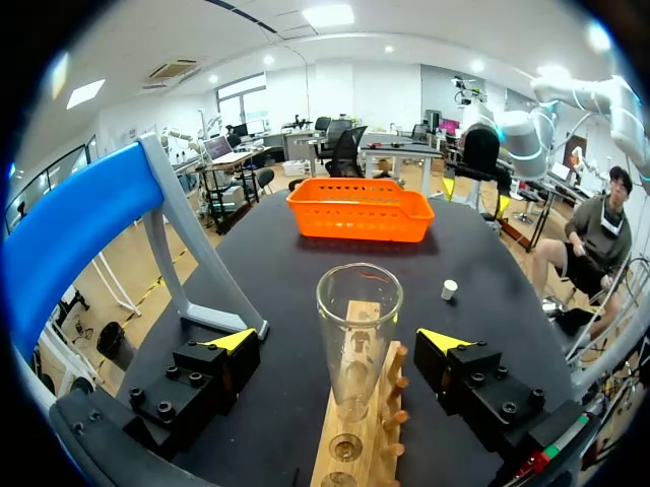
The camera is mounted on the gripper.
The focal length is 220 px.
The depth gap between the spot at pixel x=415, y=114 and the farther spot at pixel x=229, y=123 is sixty-five centimetres.
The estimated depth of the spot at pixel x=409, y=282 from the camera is thirty-four centimetres.
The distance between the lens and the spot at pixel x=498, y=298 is twenty-nine centimetres.
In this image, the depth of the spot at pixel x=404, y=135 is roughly four hundred ten centimetres.
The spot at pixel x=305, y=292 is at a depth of thirty-three centimetres.
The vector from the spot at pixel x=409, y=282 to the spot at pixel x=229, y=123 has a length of six hundred forty-eight centimetres.
